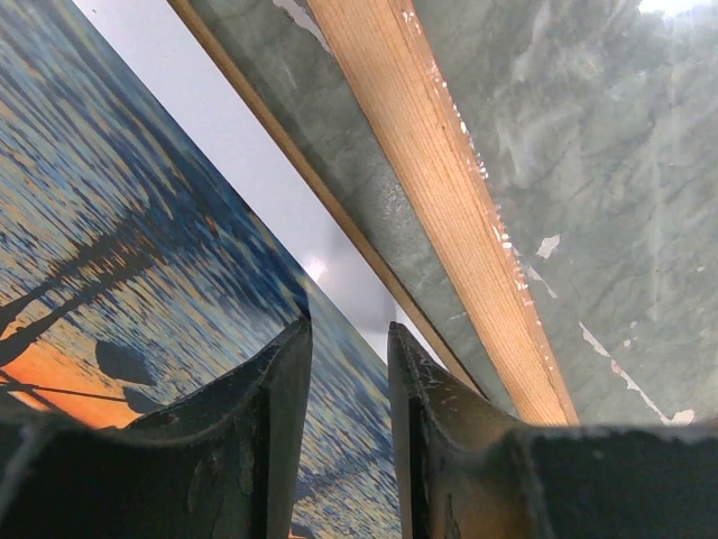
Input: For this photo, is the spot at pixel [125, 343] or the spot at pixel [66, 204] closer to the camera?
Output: the spot at pixel [66, 204]
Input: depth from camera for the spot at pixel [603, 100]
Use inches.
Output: around 5.1 inches
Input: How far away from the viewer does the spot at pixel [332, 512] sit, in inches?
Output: around 8.2 inches
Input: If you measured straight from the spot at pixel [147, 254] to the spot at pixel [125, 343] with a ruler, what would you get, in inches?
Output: around 1.3 inches
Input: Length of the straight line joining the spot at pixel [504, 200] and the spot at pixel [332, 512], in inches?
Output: around 5.9 inches
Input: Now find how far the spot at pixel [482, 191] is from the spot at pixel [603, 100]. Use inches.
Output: around 1.6 inches
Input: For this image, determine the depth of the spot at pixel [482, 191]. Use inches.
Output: around 5.5 inches
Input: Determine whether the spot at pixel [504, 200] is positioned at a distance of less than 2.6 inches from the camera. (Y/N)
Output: N
